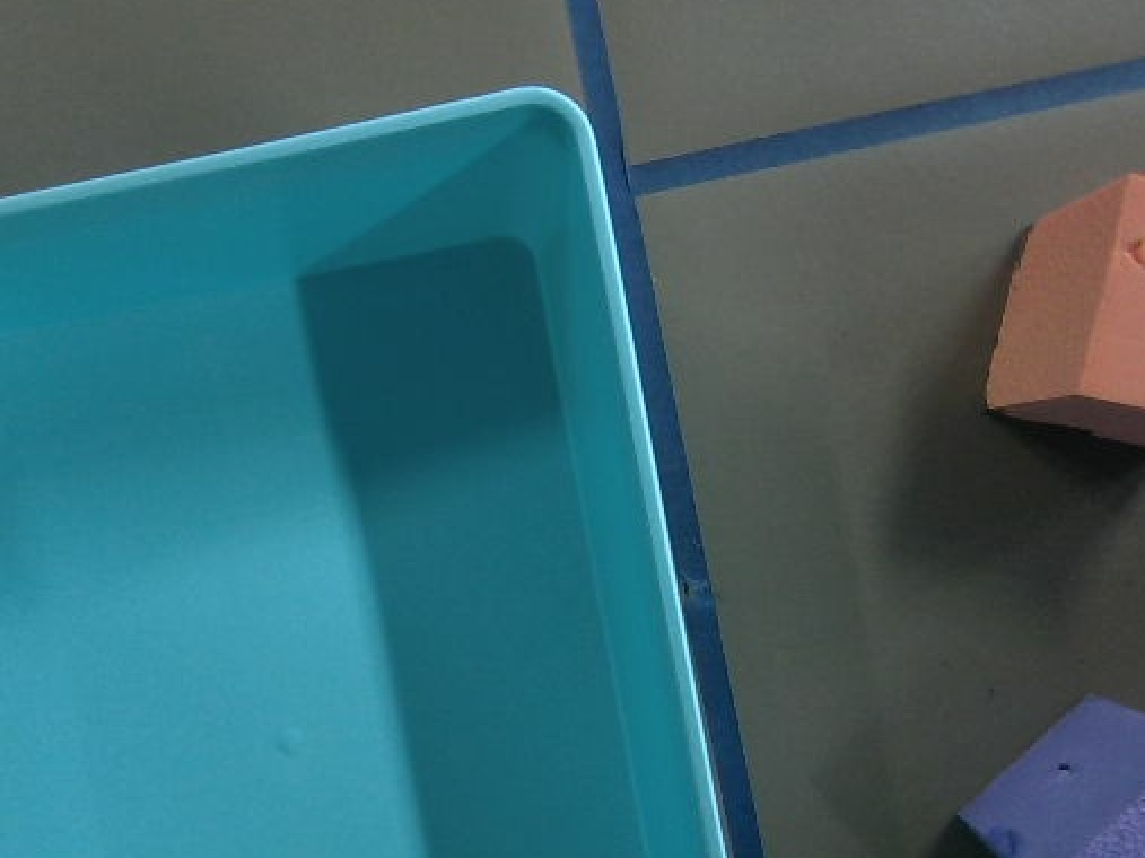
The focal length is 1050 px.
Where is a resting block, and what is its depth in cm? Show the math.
Position in the image: (1094, 344)
Opposite edges: (1089, 195), (1089, 430)
Size in the image = 430 - 195 = 235 px
Physical size ~ 6.7 cm
Depth = focal length * physical size / size in the image = 1050 * 6.7 / 235 = 29.9 cm
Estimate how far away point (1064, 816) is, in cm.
30.5
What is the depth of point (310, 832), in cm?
34.7
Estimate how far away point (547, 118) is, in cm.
24.1
